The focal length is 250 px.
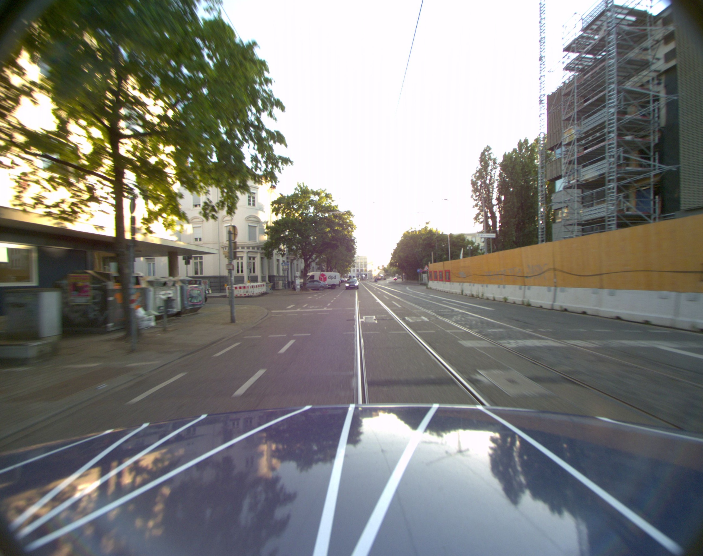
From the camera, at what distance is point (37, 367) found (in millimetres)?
4698

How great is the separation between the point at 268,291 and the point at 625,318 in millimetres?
28222

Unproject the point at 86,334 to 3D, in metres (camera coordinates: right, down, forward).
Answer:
(-7.44, 1.50, 6.89)

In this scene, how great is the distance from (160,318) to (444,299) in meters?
15.6

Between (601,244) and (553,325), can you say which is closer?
(553,325)

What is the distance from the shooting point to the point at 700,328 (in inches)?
245

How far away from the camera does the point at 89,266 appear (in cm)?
974

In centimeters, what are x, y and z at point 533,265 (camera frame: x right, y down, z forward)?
(886, -76, 1211)

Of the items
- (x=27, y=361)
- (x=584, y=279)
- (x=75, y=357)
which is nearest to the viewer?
(x=27, y=361)

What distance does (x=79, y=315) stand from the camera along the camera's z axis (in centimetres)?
690

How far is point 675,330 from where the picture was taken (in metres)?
6.71

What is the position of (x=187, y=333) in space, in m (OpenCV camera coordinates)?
(-5.20, 1.66, 7.76)

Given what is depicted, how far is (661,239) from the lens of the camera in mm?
7053

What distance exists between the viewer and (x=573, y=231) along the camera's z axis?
23.0m

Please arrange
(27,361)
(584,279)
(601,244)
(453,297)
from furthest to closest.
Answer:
(453,297) > (584,279) > (601,244) > (27,361)

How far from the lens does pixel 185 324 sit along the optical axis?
9.09 meters

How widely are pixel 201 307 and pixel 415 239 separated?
6094 centimetres

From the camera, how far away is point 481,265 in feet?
56.1

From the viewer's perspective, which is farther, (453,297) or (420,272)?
(420,272)

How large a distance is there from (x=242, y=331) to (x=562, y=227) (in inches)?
1166

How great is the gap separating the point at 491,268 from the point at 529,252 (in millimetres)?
3593

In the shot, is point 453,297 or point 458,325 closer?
point 458,325

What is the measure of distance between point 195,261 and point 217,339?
81.1ft
